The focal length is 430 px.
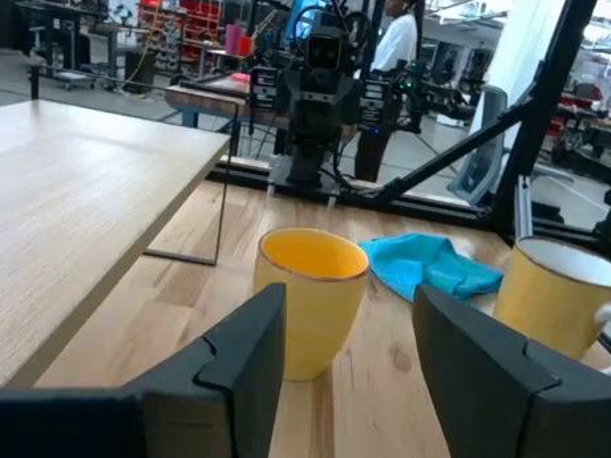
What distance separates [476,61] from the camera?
362.7 centimetres

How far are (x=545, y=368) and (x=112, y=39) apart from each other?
446.6 centimetres

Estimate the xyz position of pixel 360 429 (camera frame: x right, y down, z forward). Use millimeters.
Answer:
(41, 148, 314)

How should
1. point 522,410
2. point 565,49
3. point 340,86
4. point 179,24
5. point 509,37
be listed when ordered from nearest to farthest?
1. point 522,410
2. point 340,86
3. point 565,49
4. point 509,37
5. point 179,24

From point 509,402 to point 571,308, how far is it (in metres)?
0.37

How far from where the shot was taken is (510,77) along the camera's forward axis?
318.5 cm

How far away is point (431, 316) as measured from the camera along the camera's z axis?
9.1 centimetres

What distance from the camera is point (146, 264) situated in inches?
18.79

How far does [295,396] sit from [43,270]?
0.22 metres

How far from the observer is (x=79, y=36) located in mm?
3851

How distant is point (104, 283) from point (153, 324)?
223 mm

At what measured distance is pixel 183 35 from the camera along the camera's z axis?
384.3cm

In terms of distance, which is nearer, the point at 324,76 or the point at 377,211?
the point at 324,76

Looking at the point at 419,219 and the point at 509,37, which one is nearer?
the point at 419,219

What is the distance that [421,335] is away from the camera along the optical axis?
0.317 ft

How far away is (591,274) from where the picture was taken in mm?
390

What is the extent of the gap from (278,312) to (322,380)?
11.40 inches

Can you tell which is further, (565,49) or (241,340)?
(565,49)

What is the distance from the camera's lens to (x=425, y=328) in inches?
3.73

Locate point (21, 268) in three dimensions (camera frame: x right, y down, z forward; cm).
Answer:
(-11.3, 1.6, 17.4)

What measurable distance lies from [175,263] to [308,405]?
0.24 meters

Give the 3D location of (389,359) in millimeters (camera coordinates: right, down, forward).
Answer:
(78, 120, 395)

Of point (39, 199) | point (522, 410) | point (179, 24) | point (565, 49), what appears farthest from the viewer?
point (179, 24)
